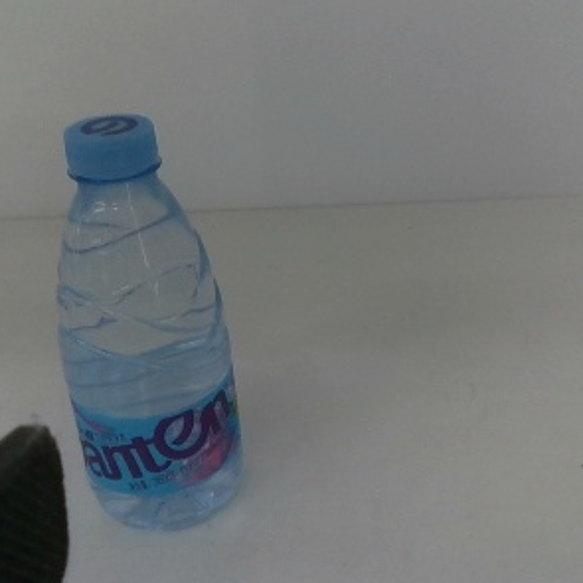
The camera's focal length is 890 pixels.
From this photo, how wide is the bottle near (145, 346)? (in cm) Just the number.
6.2
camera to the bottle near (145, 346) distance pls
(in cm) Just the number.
32.6
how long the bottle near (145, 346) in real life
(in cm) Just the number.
16.6
